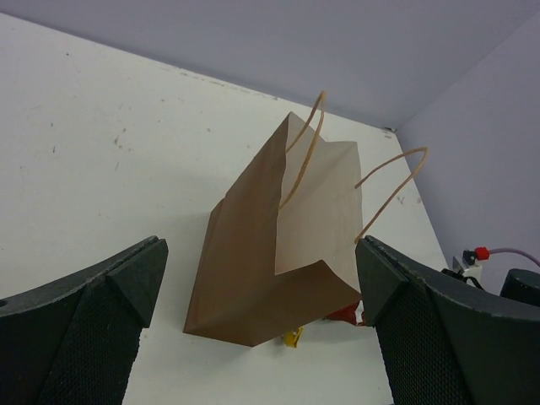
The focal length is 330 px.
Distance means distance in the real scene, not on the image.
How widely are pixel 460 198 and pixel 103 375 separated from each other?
3.199ft

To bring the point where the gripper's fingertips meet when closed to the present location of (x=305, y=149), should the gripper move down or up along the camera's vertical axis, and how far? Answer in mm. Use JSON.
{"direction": "up", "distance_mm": 87}

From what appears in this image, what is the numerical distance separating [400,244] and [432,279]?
76.2 centimetres

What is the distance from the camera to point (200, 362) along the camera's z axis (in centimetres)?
46.1

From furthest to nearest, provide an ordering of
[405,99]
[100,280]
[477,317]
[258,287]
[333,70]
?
[405,99]
[333,70]
[258,287]
[100,280]
[477,317]

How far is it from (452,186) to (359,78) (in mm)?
398

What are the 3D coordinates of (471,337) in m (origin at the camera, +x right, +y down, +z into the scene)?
(0.041, 0.028, 0.068)

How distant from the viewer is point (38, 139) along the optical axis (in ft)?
1.628

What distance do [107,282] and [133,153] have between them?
518 millimetres

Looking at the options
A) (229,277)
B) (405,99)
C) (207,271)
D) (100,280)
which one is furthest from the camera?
(405,99)

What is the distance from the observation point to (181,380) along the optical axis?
0.439 m

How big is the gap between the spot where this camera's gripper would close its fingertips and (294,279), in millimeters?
155

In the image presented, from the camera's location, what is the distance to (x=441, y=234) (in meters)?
0.926

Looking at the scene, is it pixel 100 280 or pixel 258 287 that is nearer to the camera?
pixel 100 280

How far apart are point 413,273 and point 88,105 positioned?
62.4 cm

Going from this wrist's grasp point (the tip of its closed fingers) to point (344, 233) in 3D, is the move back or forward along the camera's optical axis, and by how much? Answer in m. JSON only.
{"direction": "forward", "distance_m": 0.186}

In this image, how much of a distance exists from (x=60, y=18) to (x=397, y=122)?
3.003 feet

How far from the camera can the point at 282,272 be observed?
27.7 centimetres

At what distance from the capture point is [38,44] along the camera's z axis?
0.574 m

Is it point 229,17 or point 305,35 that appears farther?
point 305,35

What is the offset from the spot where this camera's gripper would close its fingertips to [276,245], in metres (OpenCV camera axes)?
(0.009, 0.011, 0.140)

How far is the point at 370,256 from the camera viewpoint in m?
0.134

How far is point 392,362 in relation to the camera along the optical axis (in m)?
0.113

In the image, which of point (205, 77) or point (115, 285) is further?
point (205, 77)

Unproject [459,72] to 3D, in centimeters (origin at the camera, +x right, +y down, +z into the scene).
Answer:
(50.9, -36.7, 89.9)

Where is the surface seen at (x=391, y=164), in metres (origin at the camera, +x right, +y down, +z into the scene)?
(0.342, -0.120, 0.961)

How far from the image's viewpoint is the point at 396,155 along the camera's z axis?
0.994 meters
